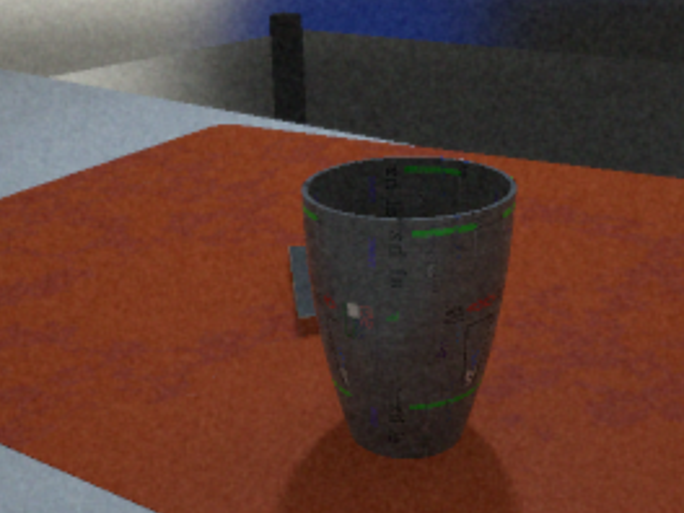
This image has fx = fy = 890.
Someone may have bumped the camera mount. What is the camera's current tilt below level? about 21°
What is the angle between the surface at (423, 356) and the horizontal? about 82°
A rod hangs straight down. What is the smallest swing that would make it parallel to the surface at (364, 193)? about 2°
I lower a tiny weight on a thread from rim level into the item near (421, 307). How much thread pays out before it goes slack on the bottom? about 8.2 cm
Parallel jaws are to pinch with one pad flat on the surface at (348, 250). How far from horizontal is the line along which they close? about 2°
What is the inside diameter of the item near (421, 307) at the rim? about 6.1 cm
